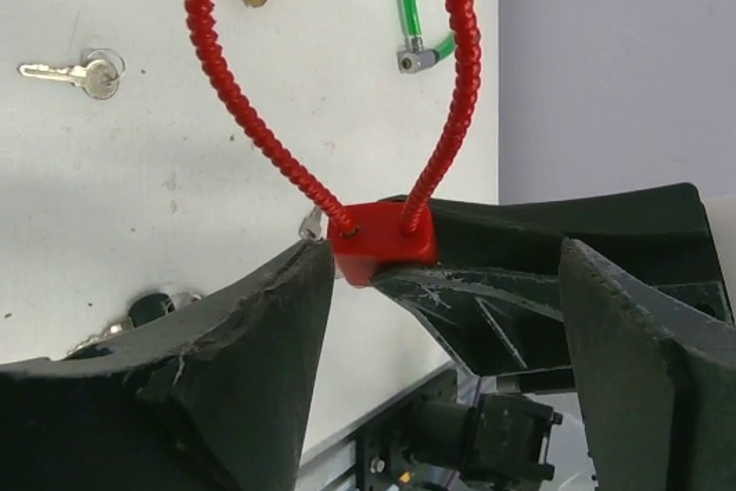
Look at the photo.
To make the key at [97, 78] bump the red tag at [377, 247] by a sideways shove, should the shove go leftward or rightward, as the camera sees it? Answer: rightward
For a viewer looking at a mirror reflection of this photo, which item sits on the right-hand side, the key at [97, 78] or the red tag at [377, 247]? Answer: the key
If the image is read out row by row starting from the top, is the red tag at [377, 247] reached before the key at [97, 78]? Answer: no
